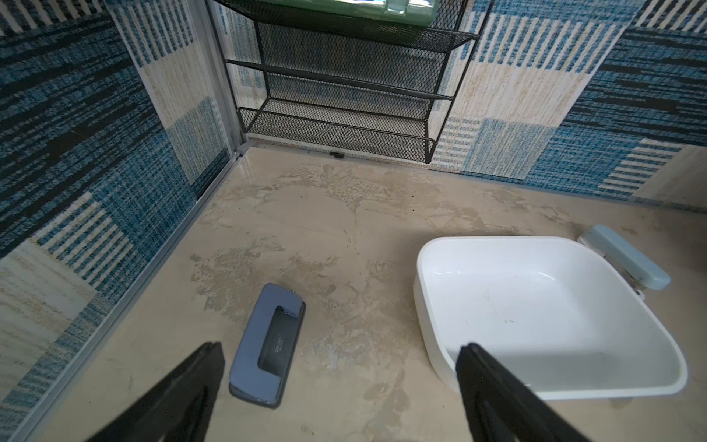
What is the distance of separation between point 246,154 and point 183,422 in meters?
0.503

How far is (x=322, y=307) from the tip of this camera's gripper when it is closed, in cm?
23.2

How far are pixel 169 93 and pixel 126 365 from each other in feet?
1.167

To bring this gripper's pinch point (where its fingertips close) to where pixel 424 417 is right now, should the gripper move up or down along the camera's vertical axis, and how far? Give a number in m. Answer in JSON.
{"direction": "down", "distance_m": 0.142}

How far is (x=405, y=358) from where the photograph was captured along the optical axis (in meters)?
0.283

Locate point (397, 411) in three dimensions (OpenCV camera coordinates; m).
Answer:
(0.057, 0.188, 0.252)

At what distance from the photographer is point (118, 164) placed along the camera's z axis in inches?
12.92

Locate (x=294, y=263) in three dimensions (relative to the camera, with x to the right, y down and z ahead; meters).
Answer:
(-0.068, 0.067, 0.357)

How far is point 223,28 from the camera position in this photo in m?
0.430

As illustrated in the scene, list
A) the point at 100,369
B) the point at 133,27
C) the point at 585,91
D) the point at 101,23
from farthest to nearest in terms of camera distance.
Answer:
the point at 585,91 > the point at 133,27 > the point at 101,23 > the point at 100,369

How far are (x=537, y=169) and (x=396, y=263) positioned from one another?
376mm

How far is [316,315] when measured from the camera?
312 mm

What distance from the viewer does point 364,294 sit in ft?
1.088

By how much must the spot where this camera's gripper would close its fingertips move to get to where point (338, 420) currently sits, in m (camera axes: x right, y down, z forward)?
(-0.003, 0.141, 0.150)

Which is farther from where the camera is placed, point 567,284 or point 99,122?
point 567,284

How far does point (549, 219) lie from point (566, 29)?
0.274 m

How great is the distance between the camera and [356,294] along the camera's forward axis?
331 mm

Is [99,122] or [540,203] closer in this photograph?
[99,122]

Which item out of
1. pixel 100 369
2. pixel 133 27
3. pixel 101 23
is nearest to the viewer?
pixel 100 369

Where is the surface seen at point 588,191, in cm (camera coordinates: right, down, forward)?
(50.3, -4.3, 50.4)

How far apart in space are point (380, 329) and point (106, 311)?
37.8 centimetres

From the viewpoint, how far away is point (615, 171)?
46.8cm

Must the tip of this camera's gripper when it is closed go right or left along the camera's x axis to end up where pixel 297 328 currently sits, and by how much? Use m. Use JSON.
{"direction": "left", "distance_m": 0.053}

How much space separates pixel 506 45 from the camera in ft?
1.281

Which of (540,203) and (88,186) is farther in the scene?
(540,203)

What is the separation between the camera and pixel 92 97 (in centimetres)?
28.8

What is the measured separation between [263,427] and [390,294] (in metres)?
0.192
